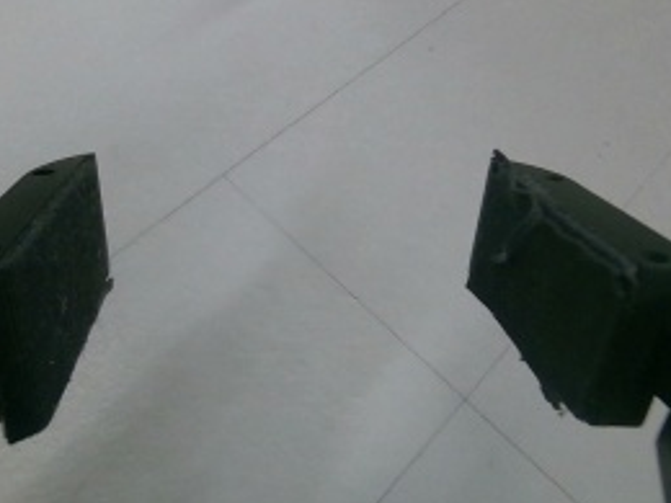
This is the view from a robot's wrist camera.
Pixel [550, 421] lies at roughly 15.7 cm from the camera.
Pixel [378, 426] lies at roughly 14.6 cm from the camera.
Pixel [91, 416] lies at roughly 13.1 cm from the camera.
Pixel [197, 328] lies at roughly 14.8 cm from the camera.
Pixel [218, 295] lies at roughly 15.3 cm from the camera.
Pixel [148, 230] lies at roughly 15.8 cm from the camera.
